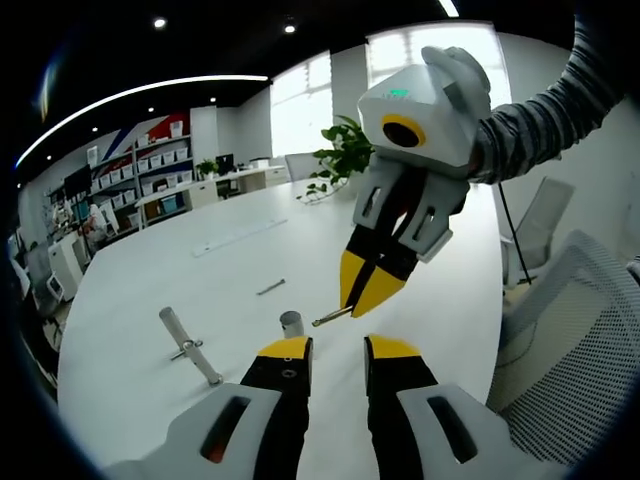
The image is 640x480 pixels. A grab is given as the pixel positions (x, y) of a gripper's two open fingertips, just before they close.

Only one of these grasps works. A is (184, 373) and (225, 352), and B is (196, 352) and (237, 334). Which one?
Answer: A

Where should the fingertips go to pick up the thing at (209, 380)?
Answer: [[188, 365], [221, 359]]

